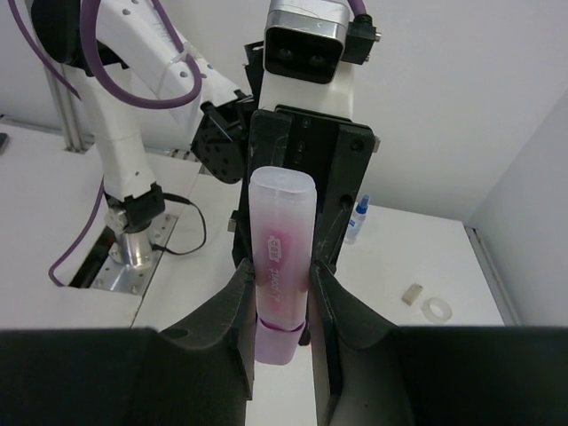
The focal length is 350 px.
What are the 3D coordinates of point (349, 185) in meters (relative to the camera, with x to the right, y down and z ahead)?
(0.035, -0.018, 0.204)

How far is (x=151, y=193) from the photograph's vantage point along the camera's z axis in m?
0.551

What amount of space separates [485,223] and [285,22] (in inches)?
36.73

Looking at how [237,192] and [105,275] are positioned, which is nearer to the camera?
[105,275]

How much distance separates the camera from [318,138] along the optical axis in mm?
210

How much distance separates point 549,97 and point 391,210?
41.9cm

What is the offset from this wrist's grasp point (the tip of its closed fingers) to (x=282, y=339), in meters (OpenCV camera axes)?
(-0.001, 0.036, 0.018)

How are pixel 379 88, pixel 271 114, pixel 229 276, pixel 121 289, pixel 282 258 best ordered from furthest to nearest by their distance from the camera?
pixel 379 88 > pixel 229 276 > pixel 121 289 > pixel 271 114 > pixel 282 258

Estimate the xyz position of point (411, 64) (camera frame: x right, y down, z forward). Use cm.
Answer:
(26.2, -32.2, 73.9)

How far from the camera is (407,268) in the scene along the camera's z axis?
0.751 meters

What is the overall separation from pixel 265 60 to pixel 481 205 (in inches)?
37.35

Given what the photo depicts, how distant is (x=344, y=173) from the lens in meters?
0.203

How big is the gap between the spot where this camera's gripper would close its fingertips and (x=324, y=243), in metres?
0.056

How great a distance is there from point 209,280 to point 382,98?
549mm

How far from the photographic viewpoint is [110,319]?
0.554 metres

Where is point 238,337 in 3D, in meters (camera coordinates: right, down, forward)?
(-0.012, 0.028, 0.081)

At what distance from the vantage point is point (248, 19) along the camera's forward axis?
27.73 inches

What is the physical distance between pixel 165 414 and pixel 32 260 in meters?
0.704

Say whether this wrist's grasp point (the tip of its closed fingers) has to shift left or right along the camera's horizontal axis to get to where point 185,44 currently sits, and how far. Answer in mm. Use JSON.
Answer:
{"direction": "left", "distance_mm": 102}

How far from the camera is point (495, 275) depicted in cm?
80.5

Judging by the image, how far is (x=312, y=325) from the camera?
123mm

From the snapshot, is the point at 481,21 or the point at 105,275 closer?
the point at 105,275

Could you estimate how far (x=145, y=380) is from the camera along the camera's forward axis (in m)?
0.038

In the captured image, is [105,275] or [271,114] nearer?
[271,114]

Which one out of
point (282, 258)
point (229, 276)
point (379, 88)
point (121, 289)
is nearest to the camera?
point (282, 258)

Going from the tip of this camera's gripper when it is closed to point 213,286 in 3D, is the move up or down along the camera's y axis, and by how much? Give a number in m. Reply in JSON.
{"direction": "down", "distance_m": 0.105}

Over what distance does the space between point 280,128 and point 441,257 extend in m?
0.707
